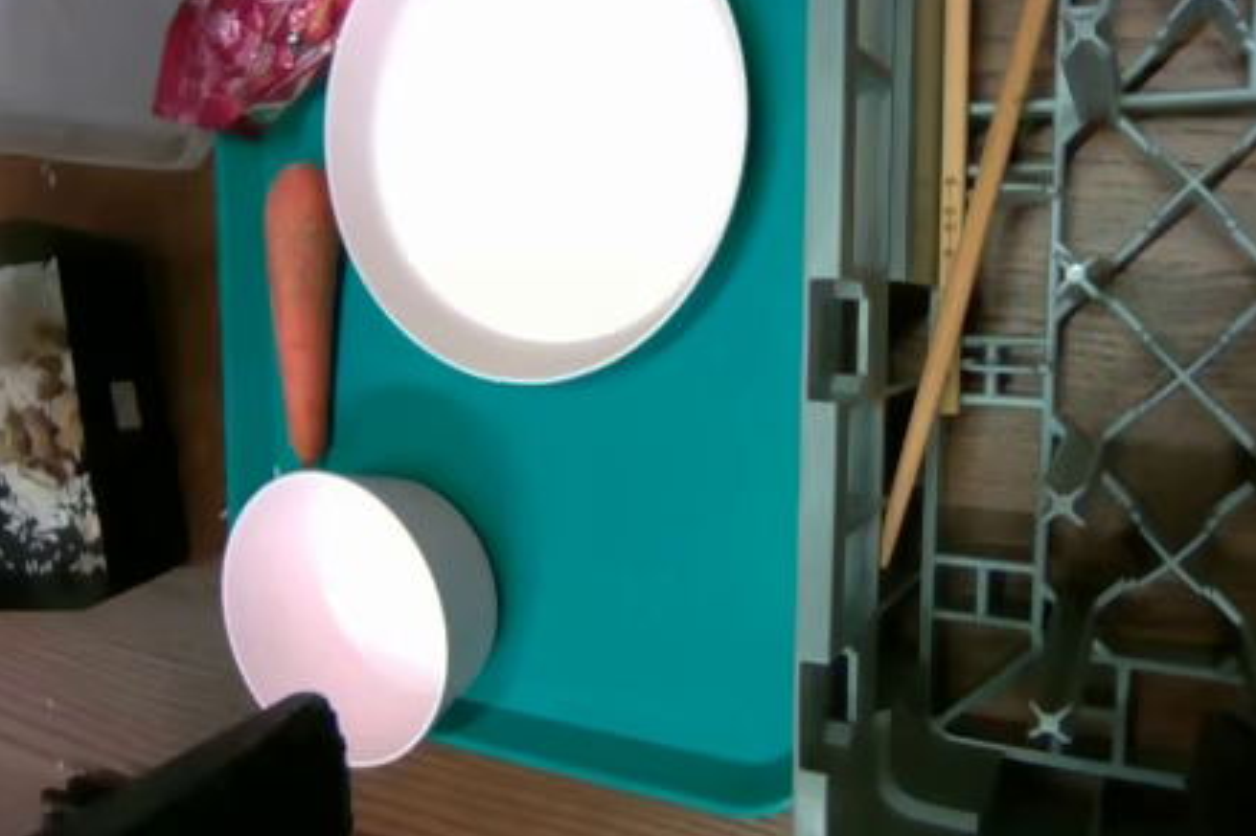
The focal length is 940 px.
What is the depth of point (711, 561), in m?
0.355
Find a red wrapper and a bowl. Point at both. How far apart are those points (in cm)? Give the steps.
Red wrapper: pixel (254, 24), depth ≈ 38.5 cm
Bowl: pixel (357, 578), depth ≈ 41.4 cm
Gap in the image plane ≈ 23.9 cm
Depth gap = 41.4 − 38.5 = 2.9 cm
Straight-line distance = √(gap in the image plane² + depth gap²) = √(23.9² + 2.9²) = 24.1 cm
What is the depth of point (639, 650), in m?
0.371
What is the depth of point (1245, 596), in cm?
28.3
